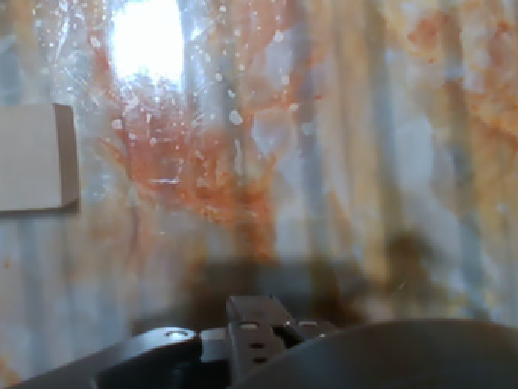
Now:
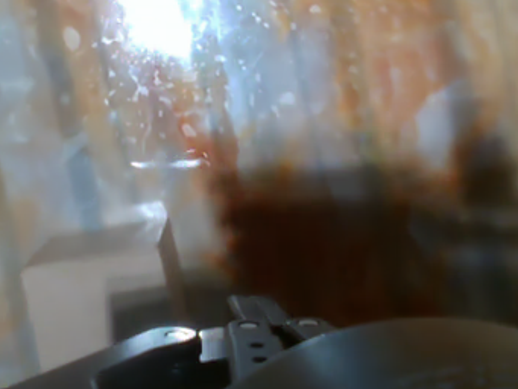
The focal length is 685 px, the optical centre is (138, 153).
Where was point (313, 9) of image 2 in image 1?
out of view
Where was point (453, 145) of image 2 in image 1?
[292, 72]
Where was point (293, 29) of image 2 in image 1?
out of view
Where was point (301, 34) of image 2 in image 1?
out of view
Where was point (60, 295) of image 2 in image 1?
out of view
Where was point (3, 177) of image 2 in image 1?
out of view
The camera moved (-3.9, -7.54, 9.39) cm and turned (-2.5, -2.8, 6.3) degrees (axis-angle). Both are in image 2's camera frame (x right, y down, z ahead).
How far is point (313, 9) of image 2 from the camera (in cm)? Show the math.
In image 1: out of view, so can't triangulate
Depth ≈ 32.4 cm
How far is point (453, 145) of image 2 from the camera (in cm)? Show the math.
In image 1: (292, 72)
Lens distortion: small
Corrected for the turn = (292, 72) rotated by (2.5, 2.8, -6.3) degrees = (317, 22)
Disparity in x = 317 - 453 = -136 px
Pixels from centre = 317 - 138 = 179 px
Depth = (focal length * move right - pixels from centre * move ahead) / disparity = (685 * (-3.9) - 179 * 9.39) / (-136) = (-2671.5 - 1680.81) / (-136) = -4352.31 / (-136) = 32.0 cm
